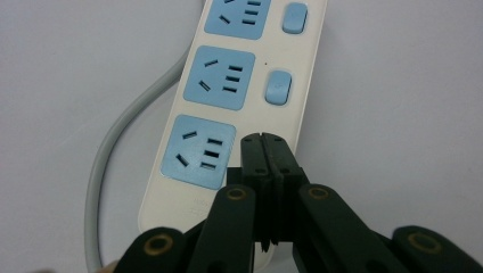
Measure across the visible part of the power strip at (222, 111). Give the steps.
Actual span: about 6.9 cm
Edges: (175, 97), (297, 135)
Apparent span = sqrt((297 - 175)^2 + (135 - 97)^2) = 128 px
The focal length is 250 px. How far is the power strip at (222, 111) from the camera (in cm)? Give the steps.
Distance from the camera = focal length * actual span / apparent span = 250 * 6.9 / 128 = 13.5 cm
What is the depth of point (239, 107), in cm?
13.0
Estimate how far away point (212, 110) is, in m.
0.132
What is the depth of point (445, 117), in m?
0.143
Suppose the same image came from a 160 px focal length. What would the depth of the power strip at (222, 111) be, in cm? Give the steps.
Distance from the camera = focal length * actual span / apparent span = 160 * 6.9 / 128 = 8.6 cm
